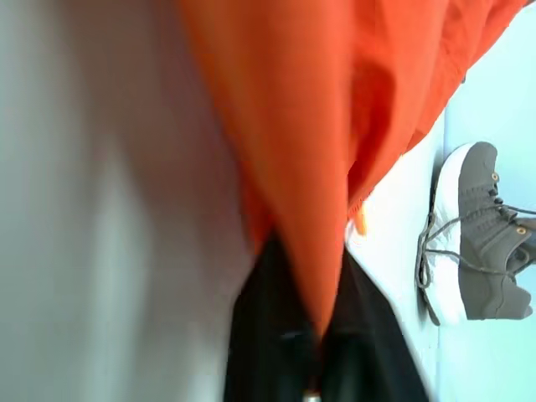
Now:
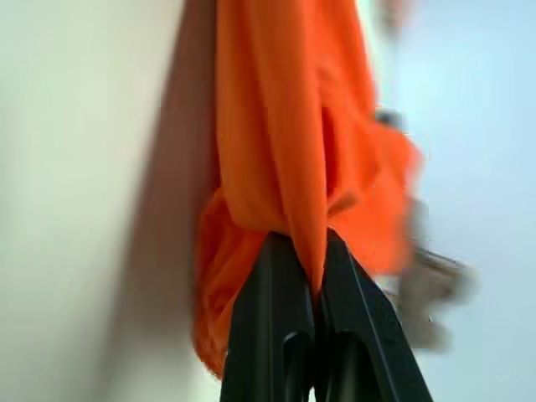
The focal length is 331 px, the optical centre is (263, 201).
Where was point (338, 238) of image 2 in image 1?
on the gripper
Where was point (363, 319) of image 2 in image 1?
on the gripper
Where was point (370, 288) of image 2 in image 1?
on the gripper
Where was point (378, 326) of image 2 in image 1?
on the gripper
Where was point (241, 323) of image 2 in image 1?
on the gripper
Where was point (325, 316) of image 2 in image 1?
on the gripper
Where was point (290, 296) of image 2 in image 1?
on the gripper
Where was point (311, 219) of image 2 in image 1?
moved
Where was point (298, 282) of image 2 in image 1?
on the gripper
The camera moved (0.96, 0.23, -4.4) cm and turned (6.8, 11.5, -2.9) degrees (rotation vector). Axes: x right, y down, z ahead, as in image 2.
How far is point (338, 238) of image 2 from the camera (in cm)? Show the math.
Same point in image 1: it moves with the camera, so can't triangulate
Estimated depth: about 7.5 cm
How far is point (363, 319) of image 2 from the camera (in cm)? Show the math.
Same point in image 1: it moves with the camera, so can't triangulate
Estimated depth: about 6.2 cm
